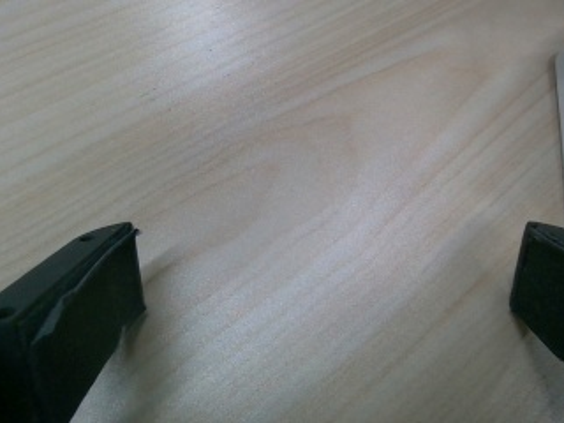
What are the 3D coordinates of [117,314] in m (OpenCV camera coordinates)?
(-0.033, 0.021, 0.078)

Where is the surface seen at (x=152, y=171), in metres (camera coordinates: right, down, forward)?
(-0.040, -0.012, 0.119)

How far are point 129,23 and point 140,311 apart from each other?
0.374 ft

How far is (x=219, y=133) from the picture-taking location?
0.411 feet

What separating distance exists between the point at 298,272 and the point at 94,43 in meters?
0.12

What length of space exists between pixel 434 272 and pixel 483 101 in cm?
6.7

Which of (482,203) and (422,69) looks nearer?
(482,203)

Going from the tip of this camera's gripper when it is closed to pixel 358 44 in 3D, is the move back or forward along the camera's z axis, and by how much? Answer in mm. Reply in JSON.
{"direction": "forward", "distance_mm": 30}

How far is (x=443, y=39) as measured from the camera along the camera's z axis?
0.14 m

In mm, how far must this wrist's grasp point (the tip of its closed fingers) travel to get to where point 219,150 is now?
42

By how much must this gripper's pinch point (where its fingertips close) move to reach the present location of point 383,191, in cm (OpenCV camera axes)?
(1.9, -1.4, 0.2)

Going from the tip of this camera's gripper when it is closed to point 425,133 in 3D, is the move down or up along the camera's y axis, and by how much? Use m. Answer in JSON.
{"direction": "up", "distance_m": 0.033}

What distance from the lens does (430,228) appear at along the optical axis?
0.359 feet

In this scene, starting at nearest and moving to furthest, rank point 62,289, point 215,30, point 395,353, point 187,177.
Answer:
point 62,289, point 395,353, point 187,177, point 215,30

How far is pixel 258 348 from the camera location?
3.76 inches

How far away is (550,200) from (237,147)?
0.10 meters

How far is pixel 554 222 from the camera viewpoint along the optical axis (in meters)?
0.11

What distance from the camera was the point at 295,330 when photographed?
97mm

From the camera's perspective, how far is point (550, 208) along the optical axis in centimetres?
11.2

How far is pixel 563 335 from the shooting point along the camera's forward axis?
71 millimetres

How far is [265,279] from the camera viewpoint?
0.339ft

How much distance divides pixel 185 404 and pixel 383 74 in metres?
0.12

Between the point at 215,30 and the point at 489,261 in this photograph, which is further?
the point at 215,30

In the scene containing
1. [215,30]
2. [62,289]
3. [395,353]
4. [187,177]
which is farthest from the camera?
[215,30]

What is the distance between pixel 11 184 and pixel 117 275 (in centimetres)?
6.8

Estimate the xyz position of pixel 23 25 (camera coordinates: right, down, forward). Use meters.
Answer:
(-0.101, -0.073, 0.150)

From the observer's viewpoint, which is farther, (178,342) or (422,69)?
(422,69)
